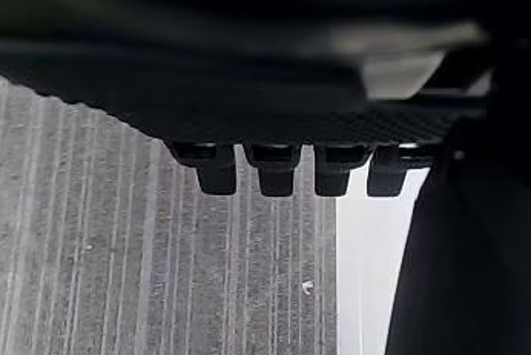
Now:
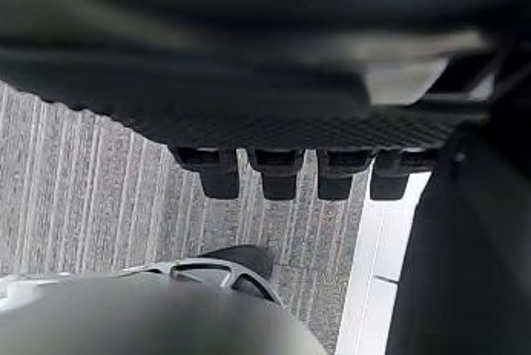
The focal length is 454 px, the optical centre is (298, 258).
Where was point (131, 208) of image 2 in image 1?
[113, 340]
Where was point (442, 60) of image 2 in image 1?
on the gripper
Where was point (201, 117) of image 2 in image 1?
on the gripper
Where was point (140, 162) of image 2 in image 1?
[120, 293]
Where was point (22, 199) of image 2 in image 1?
out of view
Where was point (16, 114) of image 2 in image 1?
out of view
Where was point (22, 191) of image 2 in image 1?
out of view
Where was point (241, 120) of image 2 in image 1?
on the gripper
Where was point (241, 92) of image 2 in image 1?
on the gripper
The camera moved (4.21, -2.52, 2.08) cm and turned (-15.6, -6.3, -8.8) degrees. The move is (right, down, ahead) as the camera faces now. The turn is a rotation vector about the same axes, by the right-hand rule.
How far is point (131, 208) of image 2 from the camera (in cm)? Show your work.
Same point in image 1: (113, 340)
Lens distortion: small
Without the rotation = (113, 340) rotated by (15.6, 6.3, 8.8) degrees = (169, 191)
Parallax in x = 169 - 131 = 38 px
Pixels from centre = 169 - 298 = -129 px
Depth = (focal length * move right - pixels from centre * move ahead) / parallax = (454 * 4.21 - (-129) * 2.08) / 38 = (1911.34 - (-268.32)) / 38 = 2179.66 / 38 = 57.4 cm
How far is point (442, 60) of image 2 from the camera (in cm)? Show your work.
Same point in image 1: it moves with the camera, so can't triangulate
Depth by eye ≈ 5.2 cm
